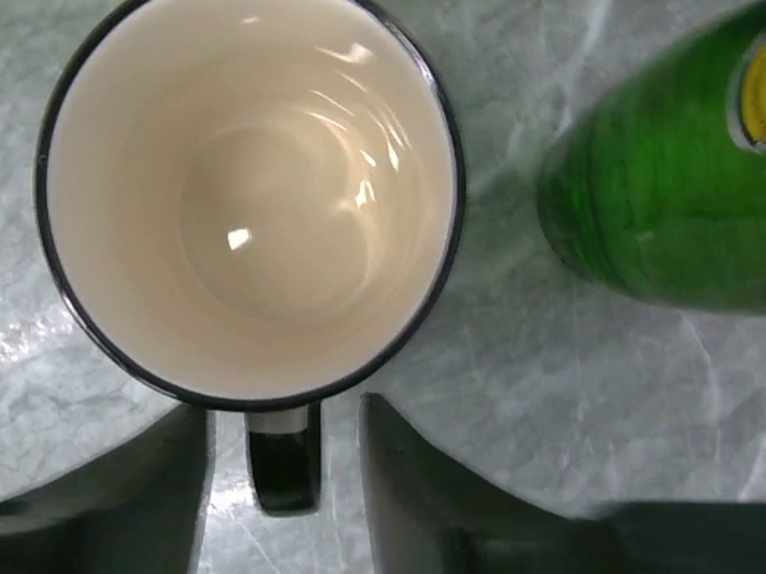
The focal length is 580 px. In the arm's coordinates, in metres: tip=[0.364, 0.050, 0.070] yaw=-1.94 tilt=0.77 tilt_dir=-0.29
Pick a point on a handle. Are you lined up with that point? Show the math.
Handle: at (284, 440)
Where the gripper would land, going straight down: (285, 407)
Offset right in the picture ≈ 0.001 m
Offset up in the picture ≈ -0.004 m
Picture right, in the arm's axes = (cos(yaw), sin(yaw)) = (cos(-1.94), sin(-1.94)) = (-0.361, -0.933)
Picture up, in the arm's axes = (-sin(yaw), cos(yaw)) = (0.933, -0.361)
Move = offset right × picture right + offset up × picture up = 0.001 × (-0.361, -0.933) + (-0.004) × (0.933, -0.361) = (-0.004, 0.001) m
New position = tip + move = (0.364, 0.050) + (-0.004, 0.001) = (0.360, 0.051) m
Distance to move = √((-0.004)² + 0.001²) = 0.004 m
Lined up (within 0.02 m)? 0.004 < 0.02, so yes
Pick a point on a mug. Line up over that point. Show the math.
Mug: at (252, 169)
Where the gripper would land, going straight down: (285, 407)
Offset right in the picture ≈ -0.019 m
Offset up in the picture ≈ 0.070 m
Picture right, in the arm's axes = (cos(yaw), sin(yaw)) = (cos(-1.94), sin(-1.94)) = (-0.361, -0.933)
Picture up, in the arm's axes = (-sin(yaw), cos(yaw)) = (0.933, -0.361)
Move = offset right × picture right + offset up × picture up = -0.019 × (-0.361, -0.933) + 0.070 × (0.933, -0.361) = (0.072, -0.008) m
New position = tip + move = (0.364, 0.050) + (0.072, -0.008) = (0.436, 0.042) m
Distance to move = √(0.072² + (-0.008)²) = 0.072 m
Already lined up (within 0.02 m)? 0.072 ≥ 0.02, so no
